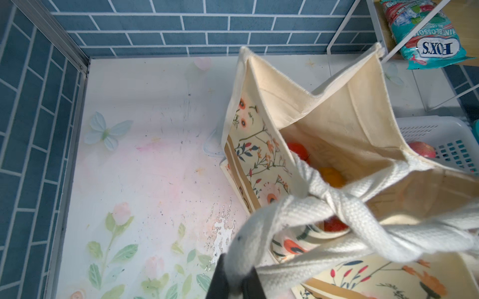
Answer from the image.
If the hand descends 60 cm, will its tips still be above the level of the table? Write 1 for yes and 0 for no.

0

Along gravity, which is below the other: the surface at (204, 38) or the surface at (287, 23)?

The surface at (204, 38)

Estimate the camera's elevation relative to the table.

40.9 cm

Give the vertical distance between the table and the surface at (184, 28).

5.4 cm

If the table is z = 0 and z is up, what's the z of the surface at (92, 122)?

0.0 cm

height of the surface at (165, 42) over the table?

1.9 cm

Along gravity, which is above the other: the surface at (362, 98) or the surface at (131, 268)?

The surface at (362, 98)

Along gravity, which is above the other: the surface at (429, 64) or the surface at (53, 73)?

The surface at (429, 64)

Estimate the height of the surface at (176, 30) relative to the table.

5.0 cm

